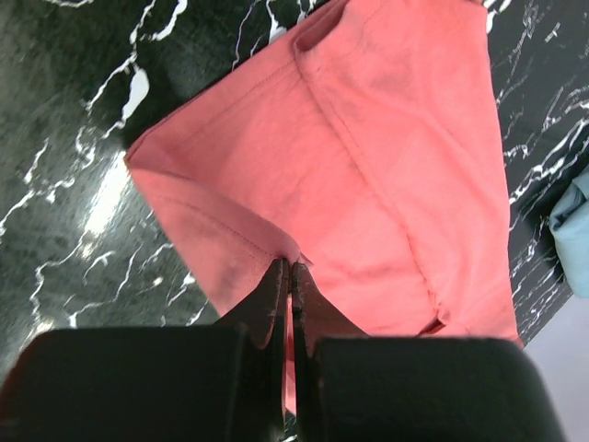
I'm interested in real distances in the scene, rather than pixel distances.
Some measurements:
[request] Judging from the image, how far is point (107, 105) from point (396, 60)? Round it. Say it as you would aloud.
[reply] Seven inches
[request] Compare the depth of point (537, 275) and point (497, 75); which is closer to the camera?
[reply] Point (497, 75)
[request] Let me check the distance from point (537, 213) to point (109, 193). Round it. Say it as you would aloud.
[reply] Eighteen inches
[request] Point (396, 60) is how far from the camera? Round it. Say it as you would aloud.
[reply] Nine inches
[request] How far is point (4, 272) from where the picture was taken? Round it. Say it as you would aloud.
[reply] Eight inches
